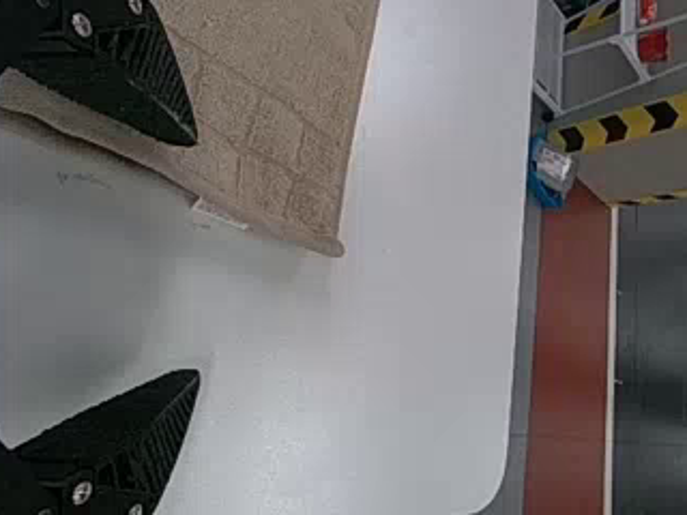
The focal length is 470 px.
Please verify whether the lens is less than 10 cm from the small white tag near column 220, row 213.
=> No
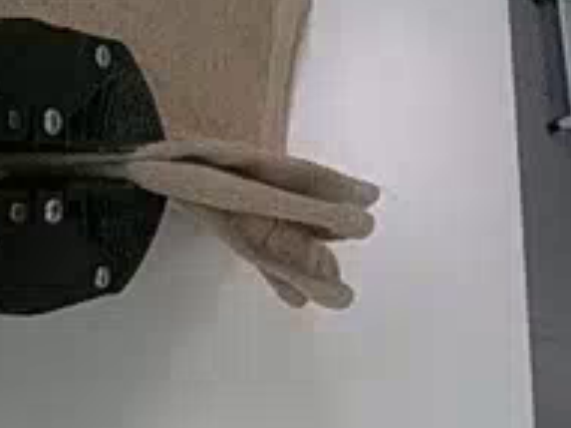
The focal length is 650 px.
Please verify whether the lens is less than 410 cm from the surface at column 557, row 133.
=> Yes
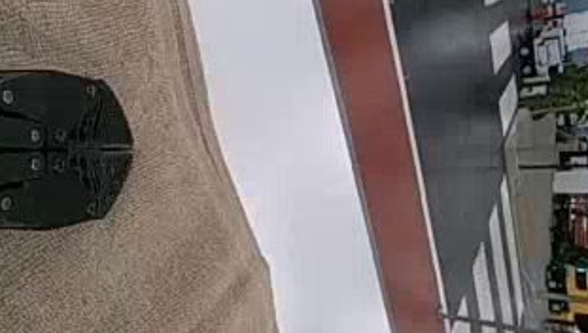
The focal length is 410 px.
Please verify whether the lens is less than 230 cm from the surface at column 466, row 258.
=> No
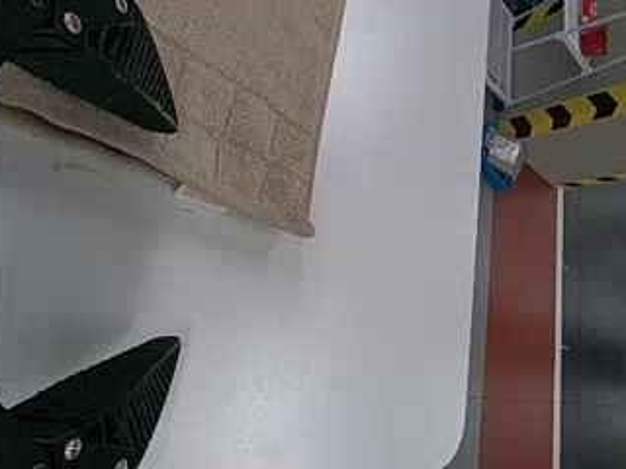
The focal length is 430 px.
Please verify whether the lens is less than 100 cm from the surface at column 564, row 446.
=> No
